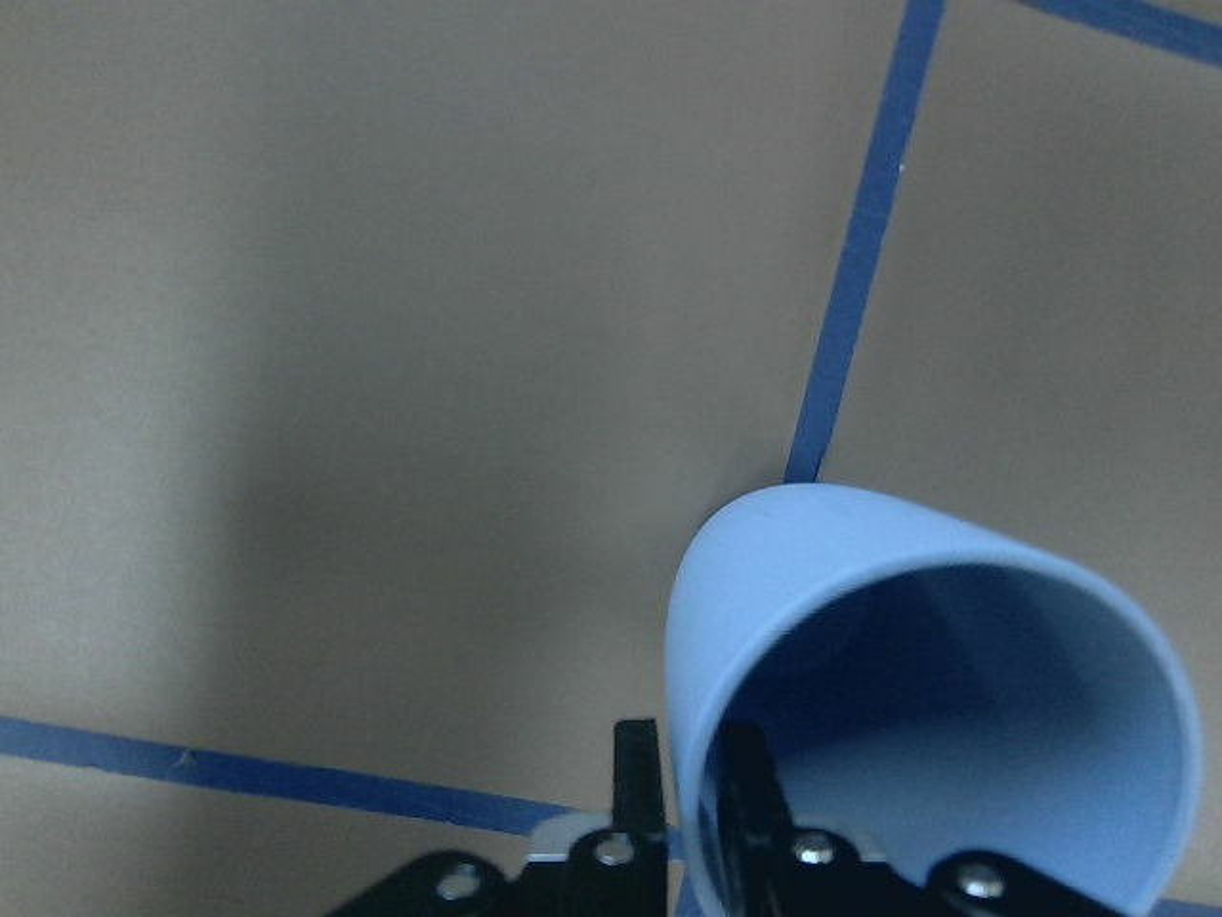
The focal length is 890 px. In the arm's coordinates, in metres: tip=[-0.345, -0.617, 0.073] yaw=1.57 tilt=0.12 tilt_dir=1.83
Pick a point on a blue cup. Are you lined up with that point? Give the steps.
Blue cup: at (951, 688)
Where the gripper would land: (632, 651)
Gap right in the picture ≈ 0.066 m
Gap up in the picture ≈ 0.002 m
Picture right, in the arm's axes = (cos(yaw), sin(yaw)) = (cos(1.57), sin(1.57)) = (0.001, 1.000)
Picture up, in the arm's axes = (-sin(yaw), cos(yaw)) = (-1.000, 0.001)
Move = gap right × picture right + gap up × picture up = 0.066 × (0.001, 1.000) + 0.002 × (-1.000, 0.001) = (-0.002, 0.066) m
New position = tip + move = (-0.345, -0.617) + (-0.002, 0.066) = (-0.347, -0.551) m
Length of the move = √((-0.002)² + 0.066²) = 0.066 m
Lined up (within 0.02 m)? 0.066 ≥ 0.02, so no
